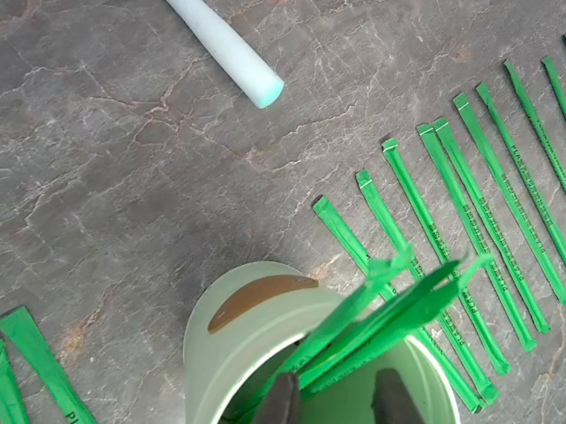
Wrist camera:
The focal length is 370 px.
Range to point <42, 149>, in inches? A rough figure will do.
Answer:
approx. 10 inches
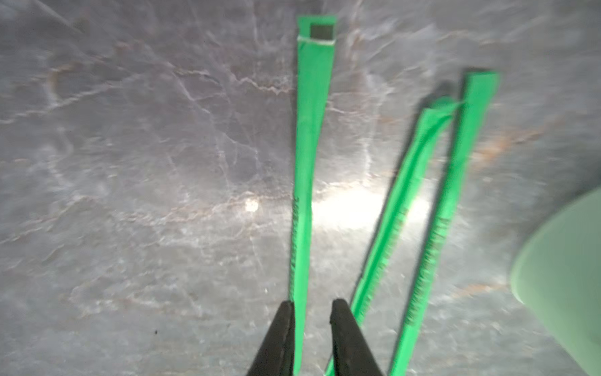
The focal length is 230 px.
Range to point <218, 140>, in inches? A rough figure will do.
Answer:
approx. 4 inches
